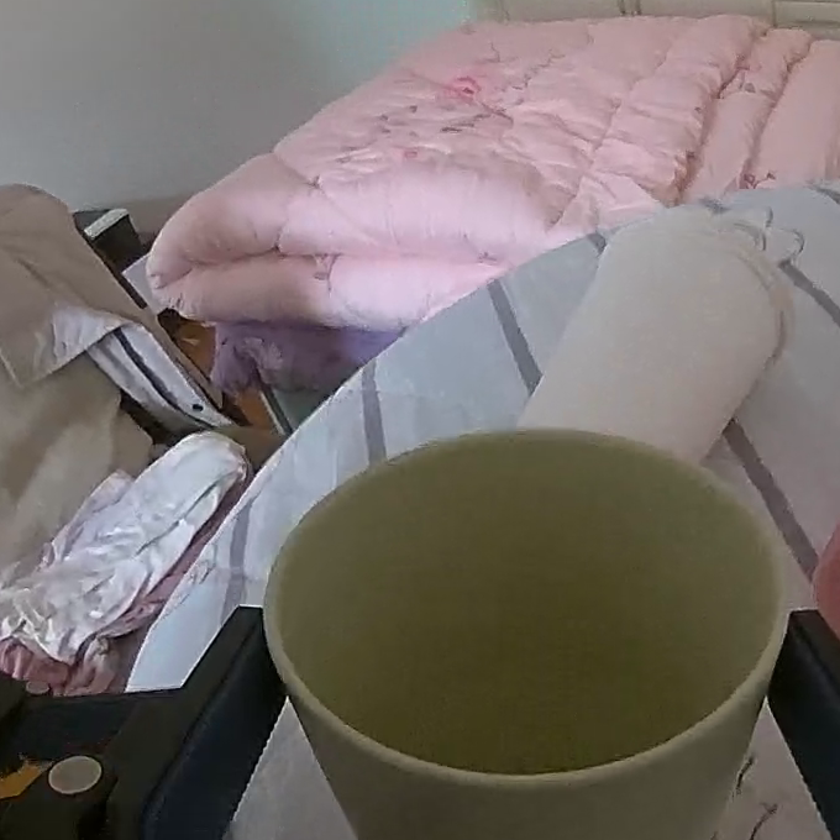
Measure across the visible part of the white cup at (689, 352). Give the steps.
Actual size ≈ 6.2 cm
Endpoints: (584, 300), (754, 385)
Apparent size = √((754 - 584)² + (385 - 300)²) = 190 px
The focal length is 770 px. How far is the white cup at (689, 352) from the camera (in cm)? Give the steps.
Distance from the camera = focal length × actual size / apparent size = 770 × 6.2 / 190 = 25.1 cm
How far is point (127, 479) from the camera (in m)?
0.753
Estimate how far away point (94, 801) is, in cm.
6.5
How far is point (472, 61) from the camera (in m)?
1.354
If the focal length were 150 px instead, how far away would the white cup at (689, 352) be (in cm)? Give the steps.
Distance from the camera = focal length × actual size / apparent size = 150 × 6.2 / 190 = 4.9 cm
